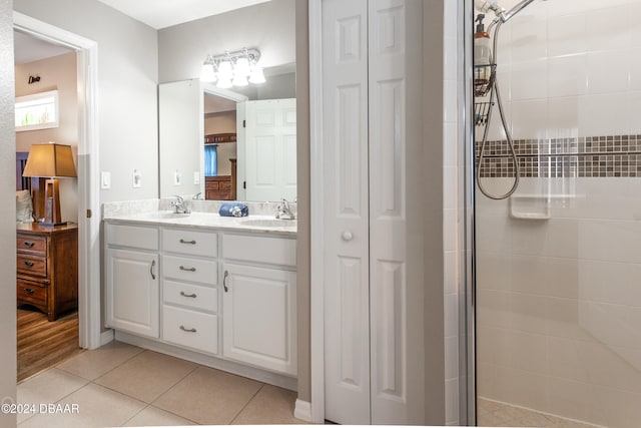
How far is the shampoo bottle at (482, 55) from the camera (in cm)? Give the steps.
Opposite edges: (483, 13), (482, 96)
Real span ≈ 30.1 cm
Span in pixels = √((483 − 482)² + (96 − 13)²) = 83 px
Focal length ≈ 350 px
Distance = focal length × real span / span in pixels = 350 × 30.1 / 83 = 126.9 cm
